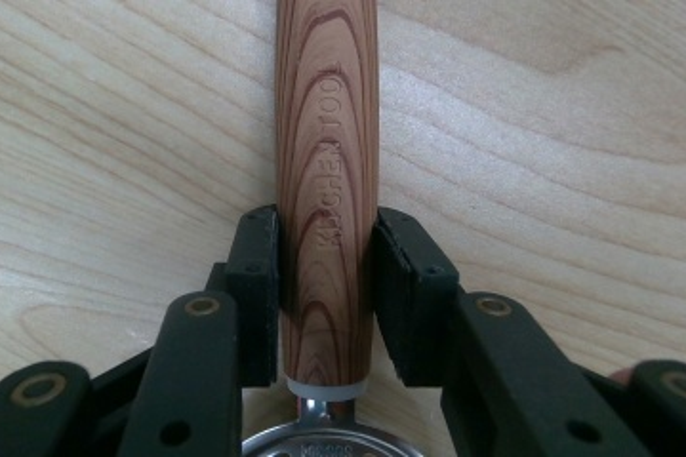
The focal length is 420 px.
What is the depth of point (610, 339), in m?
0.117
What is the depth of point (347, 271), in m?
0.085
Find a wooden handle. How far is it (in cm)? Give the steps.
Location: (326, 119)
Edges: (279, 193), (376, 193)
Size in pixels = 376 - 279 = 97 px
Physical size: about 2.0 cm
Depth = focal length * physical size / size in pixels = 420 * 2.0 / 97 = 8.7 cm
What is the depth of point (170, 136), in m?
0.104
